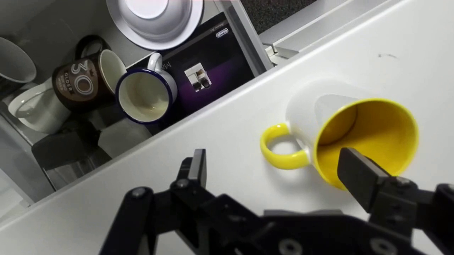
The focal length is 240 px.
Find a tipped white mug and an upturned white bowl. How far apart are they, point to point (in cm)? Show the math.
Tipped white mug: at (39, 109), depth: about 41.9 cm
Upturned white bowl: at (152, 21), depth: about 39.2 cm
Gap in the image plane: about 24.8 cm
Depth gap = 41.9 - 39.2 = 2.7 cm
Distance = sqrt(gap in the image plane^2 + depth gap^2) = sqrt(24.8^2 + 2.7^2) = 24.9 cm
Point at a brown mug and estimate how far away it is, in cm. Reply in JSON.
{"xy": [81, 81], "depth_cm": 38.1}
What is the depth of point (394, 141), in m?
0.216
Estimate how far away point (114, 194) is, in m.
0.325
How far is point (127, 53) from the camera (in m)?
0.450
